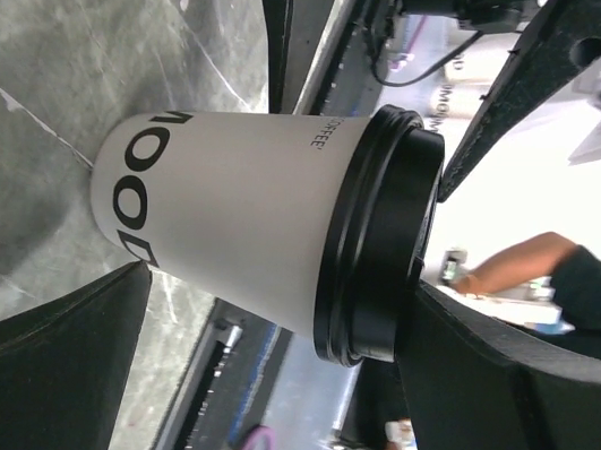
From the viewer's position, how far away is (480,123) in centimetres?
15.0

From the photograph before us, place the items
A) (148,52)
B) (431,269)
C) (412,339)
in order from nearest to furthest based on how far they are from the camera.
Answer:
1. (412,339)
2. (148,52)
3. (431,269)

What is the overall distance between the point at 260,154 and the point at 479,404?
9.1cm

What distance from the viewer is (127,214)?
15.8 centimetres

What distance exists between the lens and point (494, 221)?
118.0cm

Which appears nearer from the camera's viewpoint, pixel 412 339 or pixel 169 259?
pixel 412 339

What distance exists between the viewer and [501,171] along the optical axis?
1.17 meters

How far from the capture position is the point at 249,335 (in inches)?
13.09

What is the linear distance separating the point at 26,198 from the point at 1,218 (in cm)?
1.0

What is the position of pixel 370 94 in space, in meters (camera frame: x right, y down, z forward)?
(0.074, -0.139, 0.472)

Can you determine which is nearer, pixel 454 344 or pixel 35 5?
pixel 454 344

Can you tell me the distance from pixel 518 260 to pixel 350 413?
0.52 meters

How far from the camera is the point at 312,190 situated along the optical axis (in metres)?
0.13

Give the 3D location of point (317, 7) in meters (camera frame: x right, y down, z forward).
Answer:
(0.007, -0.084, 0.171)

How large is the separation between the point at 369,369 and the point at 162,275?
867 mm

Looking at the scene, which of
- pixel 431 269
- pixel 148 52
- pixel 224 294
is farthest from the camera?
pixel 431 269

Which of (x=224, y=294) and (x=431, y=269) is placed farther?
(x=431, y=269)

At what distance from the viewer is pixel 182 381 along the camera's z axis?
267 millimetres

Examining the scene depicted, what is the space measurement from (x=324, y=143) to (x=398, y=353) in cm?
6.6

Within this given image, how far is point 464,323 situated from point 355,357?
5.4 centimetres

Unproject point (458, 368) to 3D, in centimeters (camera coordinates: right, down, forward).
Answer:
(3.1, 2.8, 8.8)

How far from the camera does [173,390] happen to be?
25.7 centimetres

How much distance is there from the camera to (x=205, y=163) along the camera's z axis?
0.472 feet
